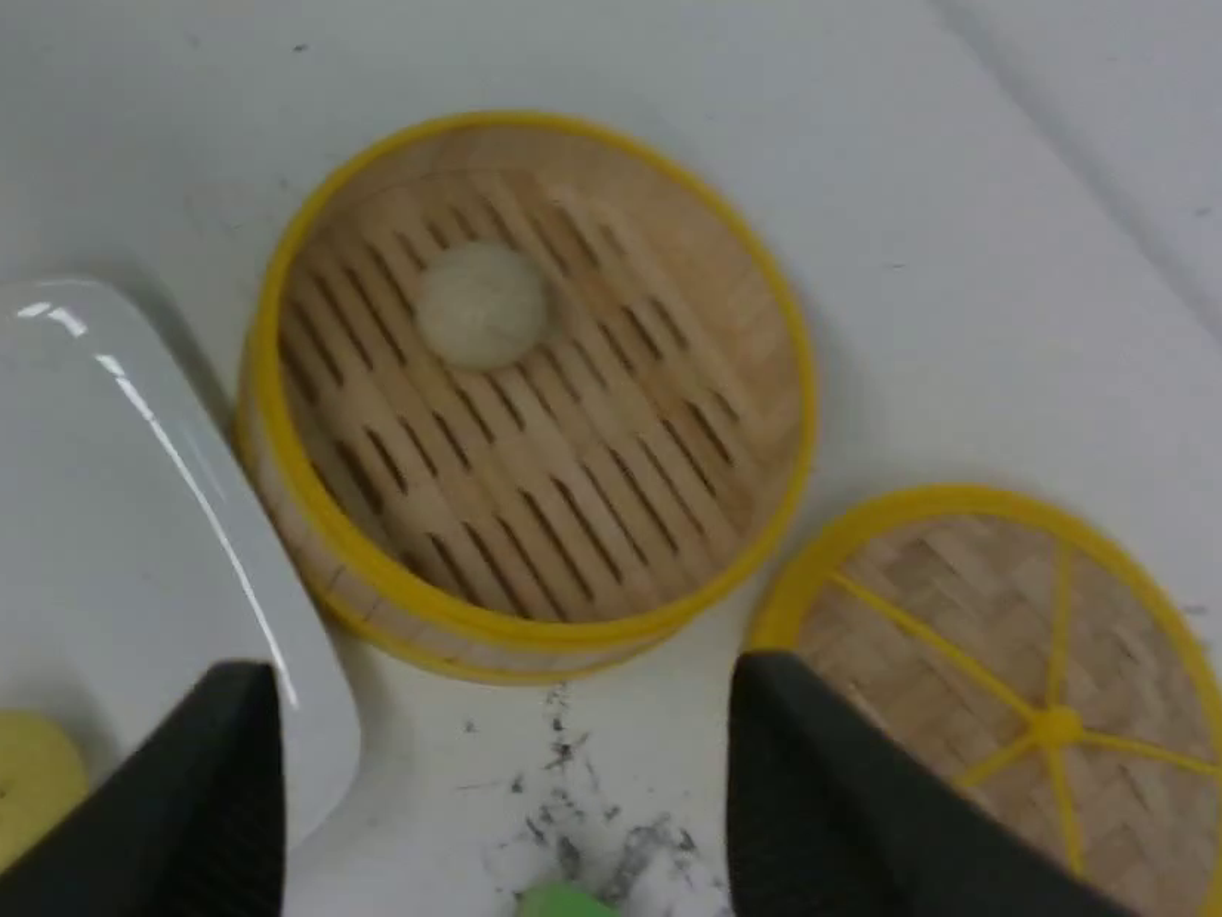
Operator: which way does the woven lid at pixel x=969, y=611 need to move to get to the basket at pixel x=521, y=508? left or right?
Robot: Left.
Operator: Would the basket at pixel x=521, y=508 turn out narrow enough for fingers spreading to 50 cm?
Robot: Yes.
